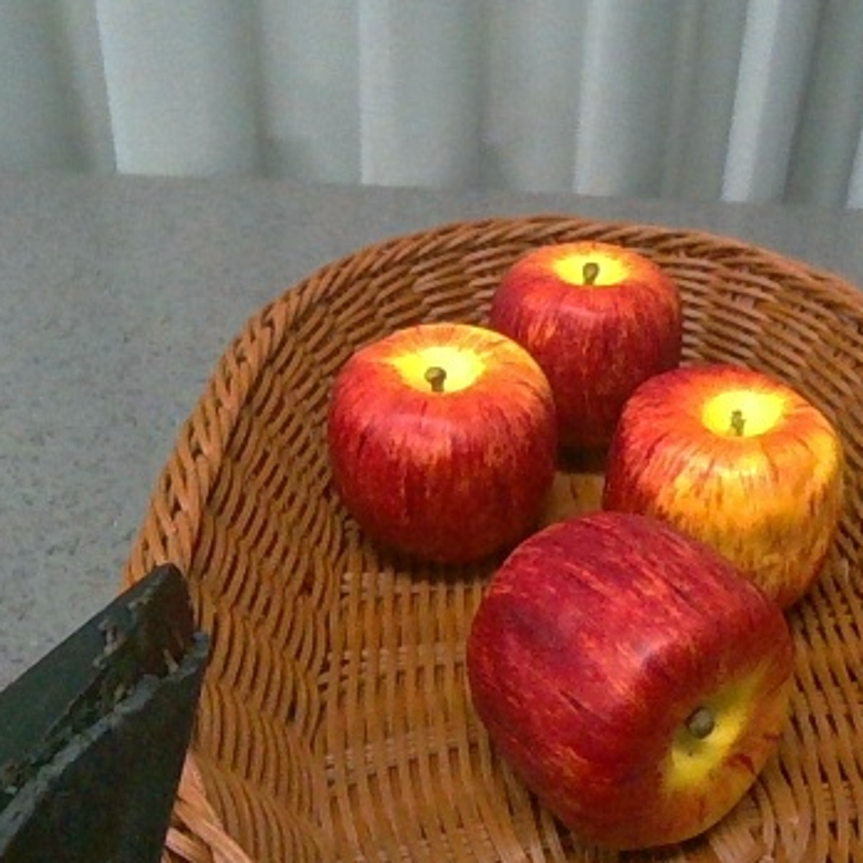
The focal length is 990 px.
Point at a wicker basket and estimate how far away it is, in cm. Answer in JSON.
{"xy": [348, 814], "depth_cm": 23.3}
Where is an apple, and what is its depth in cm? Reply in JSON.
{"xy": [631, 660], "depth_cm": 19.6}
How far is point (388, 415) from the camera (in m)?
0.280
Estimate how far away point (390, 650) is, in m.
0.281
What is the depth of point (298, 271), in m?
0.529
